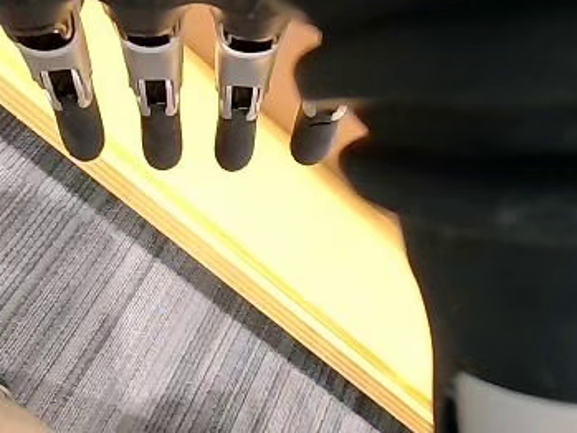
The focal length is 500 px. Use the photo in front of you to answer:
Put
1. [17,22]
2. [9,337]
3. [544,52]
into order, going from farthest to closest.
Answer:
[9,337] → [17,22] → [544,52]

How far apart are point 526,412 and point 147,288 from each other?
0.528m

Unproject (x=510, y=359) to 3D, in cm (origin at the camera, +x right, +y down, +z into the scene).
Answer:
(2.8, 1.9, 6.9)

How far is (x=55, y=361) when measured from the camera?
48.5 cm

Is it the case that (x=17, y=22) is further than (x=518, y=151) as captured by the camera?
Yes

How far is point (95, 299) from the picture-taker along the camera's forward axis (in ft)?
1.714

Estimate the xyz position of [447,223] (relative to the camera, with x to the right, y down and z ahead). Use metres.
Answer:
(0.019, 0.001, 0.066)

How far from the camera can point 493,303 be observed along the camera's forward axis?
0.067 metres

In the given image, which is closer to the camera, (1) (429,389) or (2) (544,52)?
(2) (544,52)

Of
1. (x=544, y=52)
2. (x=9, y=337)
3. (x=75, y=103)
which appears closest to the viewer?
(x=544, y=52)

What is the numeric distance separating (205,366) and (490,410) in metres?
0.536

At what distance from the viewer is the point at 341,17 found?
6.6 centimetres

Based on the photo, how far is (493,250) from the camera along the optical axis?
0.210ft

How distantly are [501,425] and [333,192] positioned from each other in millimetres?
445

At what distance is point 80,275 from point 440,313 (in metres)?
0.513

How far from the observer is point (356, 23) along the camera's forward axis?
65 millimetres

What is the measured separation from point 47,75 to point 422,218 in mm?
113

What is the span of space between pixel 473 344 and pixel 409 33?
0.041 meters

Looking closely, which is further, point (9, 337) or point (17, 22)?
point (9, 337)

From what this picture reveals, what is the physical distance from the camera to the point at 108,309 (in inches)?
20.75

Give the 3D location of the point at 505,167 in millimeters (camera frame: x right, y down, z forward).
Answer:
(24, -5, 61)

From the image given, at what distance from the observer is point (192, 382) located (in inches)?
22.01

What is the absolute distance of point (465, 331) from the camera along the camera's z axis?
7.2 cm
